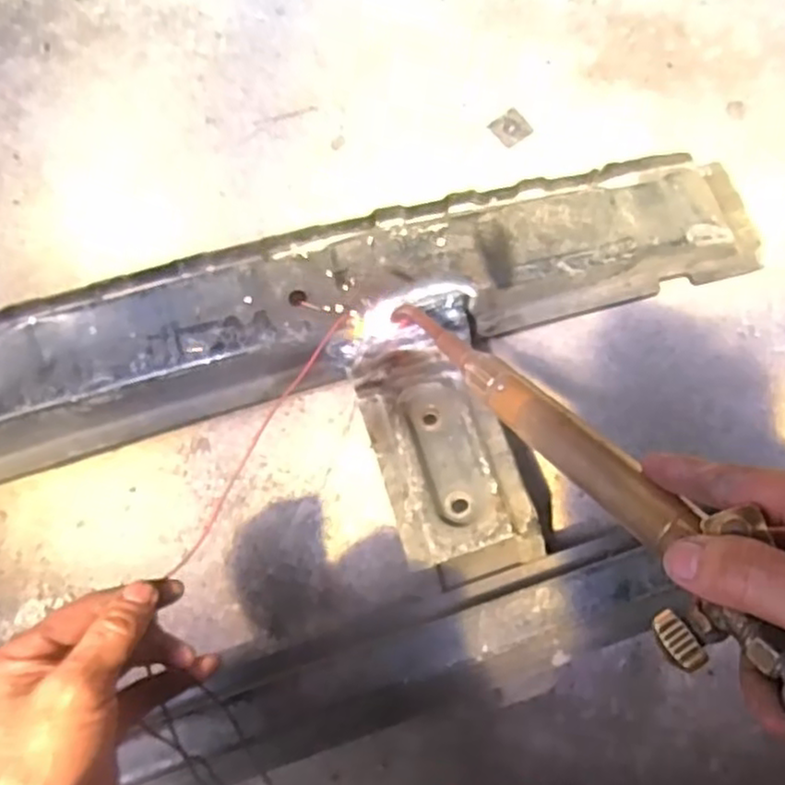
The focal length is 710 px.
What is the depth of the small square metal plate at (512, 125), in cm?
68.8
